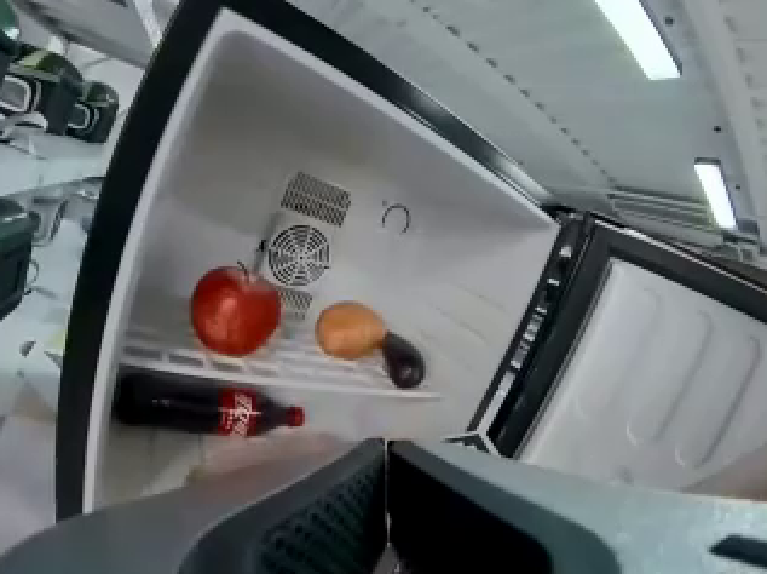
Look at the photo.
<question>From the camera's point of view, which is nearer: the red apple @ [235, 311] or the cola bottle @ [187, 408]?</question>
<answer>Of the red apple @ [235, 311] and the cola bottle @ [187, 408], the lower depth value goes to the red apple.</answer>
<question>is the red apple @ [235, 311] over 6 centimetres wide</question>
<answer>yes</answer>
